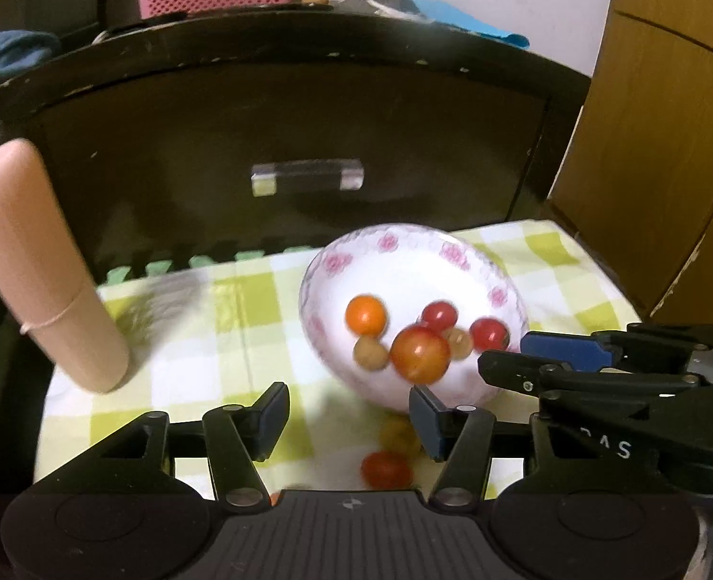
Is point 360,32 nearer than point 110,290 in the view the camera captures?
Yes

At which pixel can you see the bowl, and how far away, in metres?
(404,277), 0.327 metres

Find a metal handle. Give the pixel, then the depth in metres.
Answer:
(307, 176), 0.279 metres

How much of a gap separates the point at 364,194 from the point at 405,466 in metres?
0.235

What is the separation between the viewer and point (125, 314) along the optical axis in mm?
273

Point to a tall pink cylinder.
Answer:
(43, 272)

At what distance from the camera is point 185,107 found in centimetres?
22.5

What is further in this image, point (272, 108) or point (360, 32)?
point (272, 108)

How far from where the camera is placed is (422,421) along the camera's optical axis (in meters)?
0.125

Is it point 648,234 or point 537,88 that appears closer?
point 537,88

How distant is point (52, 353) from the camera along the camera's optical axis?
0.169 m

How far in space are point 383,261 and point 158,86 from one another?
9.77 inches

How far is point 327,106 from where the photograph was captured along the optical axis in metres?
0.256

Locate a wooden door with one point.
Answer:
[647, 154]

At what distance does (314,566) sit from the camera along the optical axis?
4.1cm

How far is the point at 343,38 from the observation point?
8.47 inches

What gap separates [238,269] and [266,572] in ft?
0.994

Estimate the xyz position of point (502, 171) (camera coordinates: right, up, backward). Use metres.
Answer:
(0.152, 0.126, -0.337)

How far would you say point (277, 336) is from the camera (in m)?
0.280

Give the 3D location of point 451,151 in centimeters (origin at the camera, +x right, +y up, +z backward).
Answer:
(8.9, 13.1, -31.0)

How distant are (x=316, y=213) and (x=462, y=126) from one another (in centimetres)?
15.9
